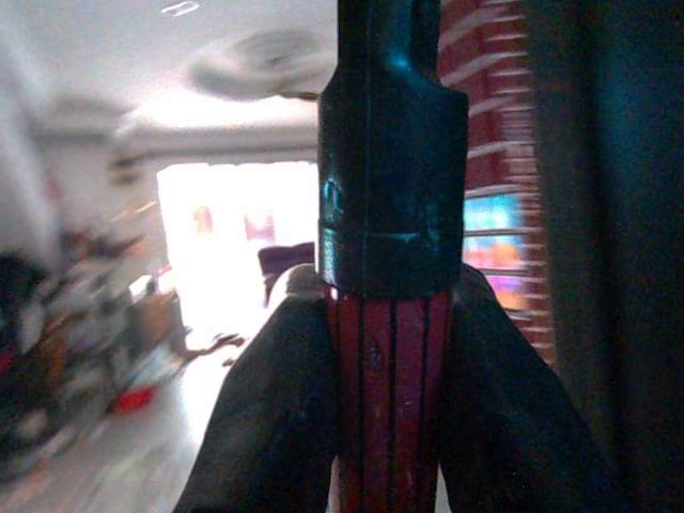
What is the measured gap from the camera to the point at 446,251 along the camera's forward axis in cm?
6.3

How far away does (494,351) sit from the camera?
63mm

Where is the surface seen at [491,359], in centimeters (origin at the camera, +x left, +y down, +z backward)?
(-2.1, 1.5, -6.2)

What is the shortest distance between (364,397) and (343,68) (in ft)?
0.165

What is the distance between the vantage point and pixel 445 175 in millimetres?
61

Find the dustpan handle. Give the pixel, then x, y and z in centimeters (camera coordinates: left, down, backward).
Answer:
(387, 395), at (-0.7, 2.2, -6.8)

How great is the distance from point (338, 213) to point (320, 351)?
2.2 cm

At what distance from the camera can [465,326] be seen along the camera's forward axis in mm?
68

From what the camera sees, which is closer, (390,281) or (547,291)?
(390,281)

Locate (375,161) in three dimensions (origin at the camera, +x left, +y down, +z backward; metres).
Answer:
(-0.004, -0.013, -0.059)

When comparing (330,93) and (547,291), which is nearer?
(330,93)

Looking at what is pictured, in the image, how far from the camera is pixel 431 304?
65mm

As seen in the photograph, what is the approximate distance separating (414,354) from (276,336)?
2.1cm

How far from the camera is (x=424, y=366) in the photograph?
0.066 metres

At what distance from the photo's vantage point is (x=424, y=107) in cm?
5.8

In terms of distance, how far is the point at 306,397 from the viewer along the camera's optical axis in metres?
0.061

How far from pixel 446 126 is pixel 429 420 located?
0.045 metres
